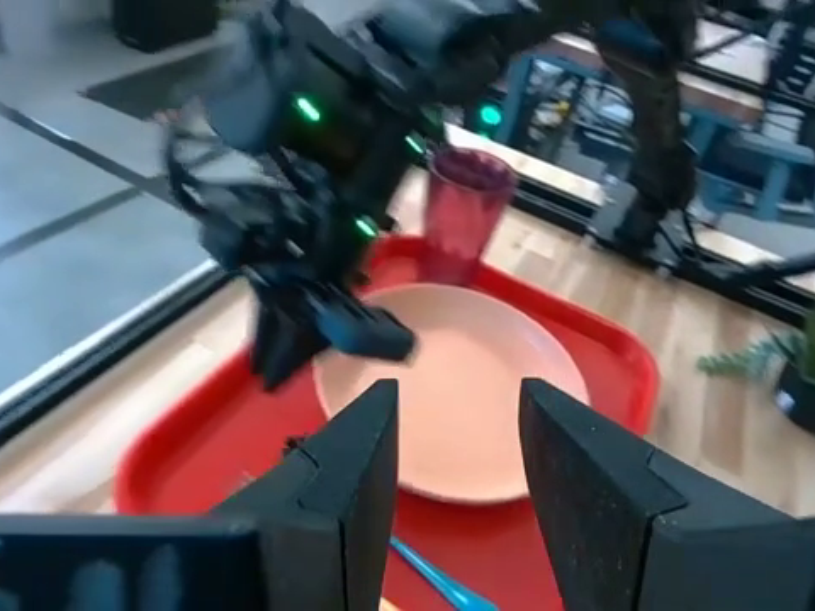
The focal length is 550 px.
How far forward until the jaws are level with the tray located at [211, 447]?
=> I'd say 281 mm.
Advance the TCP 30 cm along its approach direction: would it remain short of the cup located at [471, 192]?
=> yes
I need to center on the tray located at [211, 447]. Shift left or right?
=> Left for the tray located at [211, 447].
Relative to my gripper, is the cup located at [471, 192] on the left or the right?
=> Right, I think.
